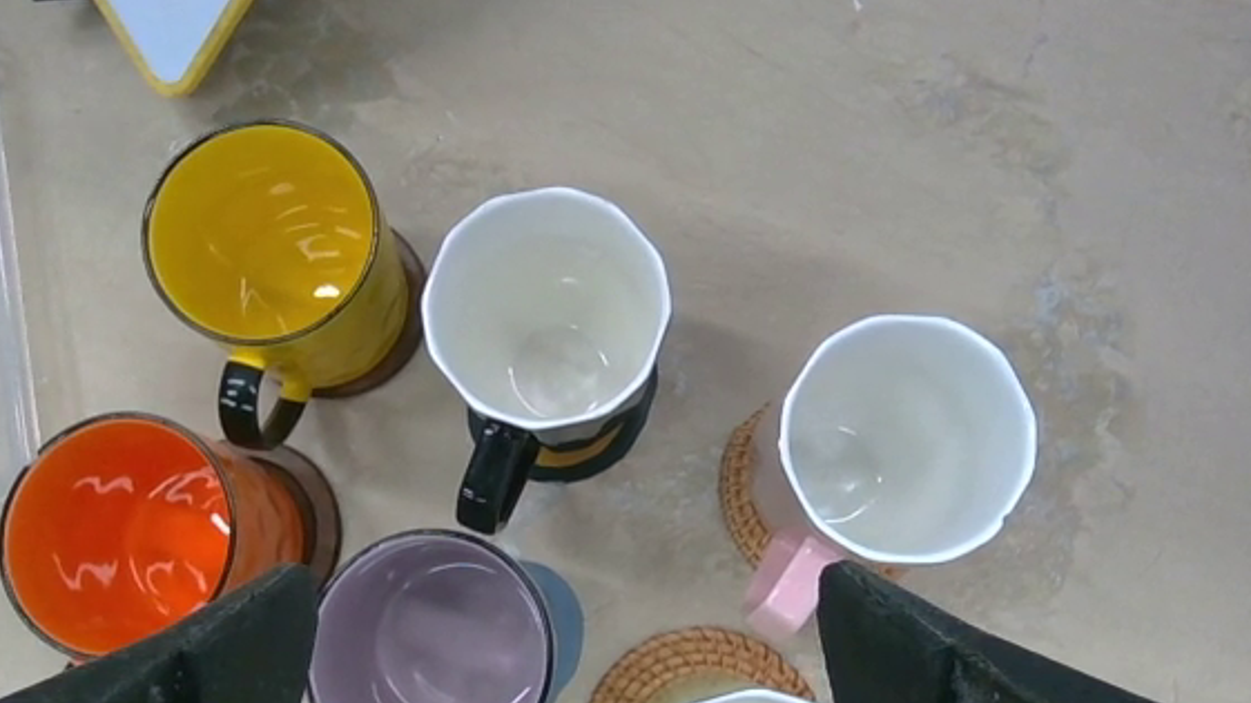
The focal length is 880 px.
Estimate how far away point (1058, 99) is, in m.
0.42
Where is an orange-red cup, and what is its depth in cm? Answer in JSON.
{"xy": [139, 518], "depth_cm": 36.3}
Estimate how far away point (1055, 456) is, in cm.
40.0
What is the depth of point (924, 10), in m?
0.43
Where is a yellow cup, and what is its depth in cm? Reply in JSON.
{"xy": [268, 239], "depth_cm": 39.4}
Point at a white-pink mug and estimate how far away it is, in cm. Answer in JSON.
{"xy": [897, 449], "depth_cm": 36.1}
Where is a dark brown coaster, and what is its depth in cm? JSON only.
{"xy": [650, 675], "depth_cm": 38.7}
